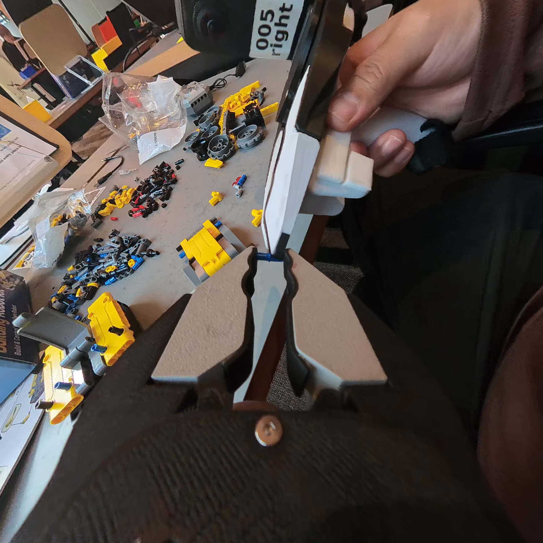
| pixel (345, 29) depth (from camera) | 112 millimetres |
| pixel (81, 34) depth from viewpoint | 4593 millimetres |
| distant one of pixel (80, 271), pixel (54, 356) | Pixel (80, 271) |
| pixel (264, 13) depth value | 146 millimetres |
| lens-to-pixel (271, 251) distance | 131 millimetres |
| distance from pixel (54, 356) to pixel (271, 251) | 203 millimetres |
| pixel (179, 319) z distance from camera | 82 millimetres |
